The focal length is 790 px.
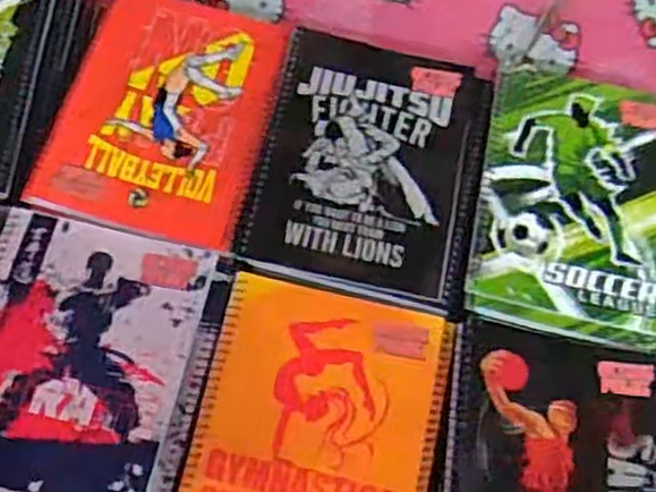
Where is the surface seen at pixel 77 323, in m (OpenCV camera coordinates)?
(-0.170, 0.053, 0.536)

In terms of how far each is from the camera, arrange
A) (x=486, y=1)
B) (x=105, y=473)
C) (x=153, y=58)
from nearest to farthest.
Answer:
(x=105, y=473) < (x=153, y=58) < (x=486, y=1)

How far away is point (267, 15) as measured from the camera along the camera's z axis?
69.5 cm

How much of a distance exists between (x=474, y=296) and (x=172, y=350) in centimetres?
21.2

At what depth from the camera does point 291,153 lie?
0.585m

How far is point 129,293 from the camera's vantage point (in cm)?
54.5

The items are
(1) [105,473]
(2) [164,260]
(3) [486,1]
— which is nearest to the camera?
(1) [105,473]

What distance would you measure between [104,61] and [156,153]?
0.280ft

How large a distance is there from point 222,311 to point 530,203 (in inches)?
9.35

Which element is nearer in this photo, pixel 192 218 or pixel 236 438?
pixel 236 438

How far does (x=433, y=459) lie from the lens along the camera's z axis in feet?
1.722

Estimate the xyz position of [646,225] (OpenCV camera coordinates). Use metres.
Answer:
(0.233, -0.015, 0.580)

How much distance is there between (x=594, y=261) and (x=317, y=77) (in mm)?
247

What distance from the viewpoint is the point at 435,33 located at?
69.1 centimetres

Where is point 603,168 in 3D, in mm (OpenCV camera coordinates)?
(208, -59, 597)

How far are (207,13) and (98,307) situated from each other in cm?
25.6

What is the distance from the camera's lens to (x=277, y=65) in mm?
617

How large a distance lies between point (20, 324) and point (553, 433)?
365mm

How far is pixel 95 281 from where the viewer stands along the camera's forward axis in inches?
21.48

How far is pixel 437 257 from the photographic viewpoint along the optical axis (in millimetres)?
571

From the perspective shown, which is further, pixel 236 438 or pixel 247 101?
pixel 247 101

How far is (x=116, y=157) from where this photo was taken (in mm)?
583
